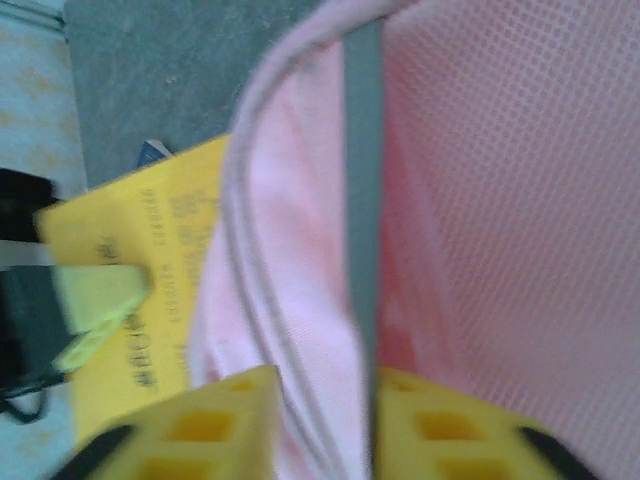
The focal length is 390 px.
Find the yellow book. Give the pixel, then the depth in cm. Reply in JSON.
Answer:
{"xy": [150, 290], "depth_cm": 20.6}

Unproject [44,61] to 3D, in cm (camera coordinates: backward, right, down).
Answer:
(-72.0, -52.0, -32.6)

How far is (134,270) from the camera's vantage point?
0.203 m

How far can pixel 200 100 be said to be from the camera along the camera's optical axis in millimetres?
474

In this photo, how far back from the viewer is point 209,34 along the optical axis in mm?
453

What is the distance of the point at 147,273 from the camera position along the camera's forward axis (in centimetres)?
20.7

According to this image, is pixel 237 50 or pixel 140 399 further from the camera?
pixel 237 50

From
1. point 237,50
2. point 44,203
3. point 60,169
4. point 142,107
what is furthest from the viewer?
point 60,169

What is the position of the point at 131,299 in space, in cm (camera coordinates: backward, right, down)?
(-19.9, -9.9, 3.2)

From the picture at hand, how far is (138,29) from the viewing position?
53.9cm

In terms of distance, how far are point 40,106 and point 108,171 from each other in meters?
0.232

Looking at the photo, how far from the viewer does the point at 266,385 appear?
0.079 meters

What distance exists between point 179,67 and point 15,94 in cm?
41.0

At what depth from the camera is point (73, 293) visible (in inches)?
7.54

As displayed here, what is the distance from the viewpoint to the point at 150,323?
20.4cm

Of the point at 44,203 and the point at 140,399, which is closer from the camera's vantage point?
the point at 140,399

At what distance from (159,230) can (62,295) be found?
5.5 cm

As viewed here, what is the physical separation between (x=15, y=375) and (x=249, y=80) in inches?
13.29
